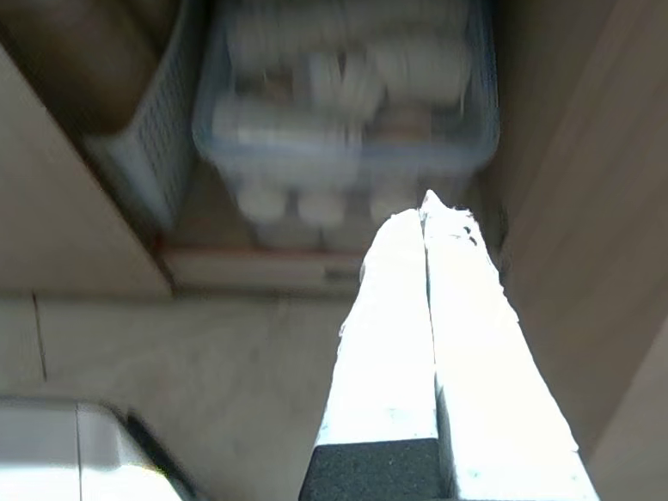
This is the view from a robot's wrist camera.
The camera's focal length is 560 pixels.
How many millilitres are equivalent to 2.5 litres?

2,500 millilitres

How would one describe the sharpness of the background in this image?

The background is noticeably blurred.

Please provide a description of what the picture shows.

The picture shows two white-covered gripper fingers pointing towards a translucent bin of pale items, which stands beside a light perforated container between wood-toned panels.

Between the point at (156, 140) and the point at (622, 128), what's closest to the camera?

point at (622, 128)

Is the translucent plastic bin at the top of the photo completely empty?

No, the bin holds several pale items.

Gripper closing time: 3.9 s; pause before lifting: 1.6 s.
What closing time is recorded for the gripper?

3.9 s

Which is nearer to the camera, would you say: the point at (632, 176) or the point at (427, 82)?

point at (632, 176)

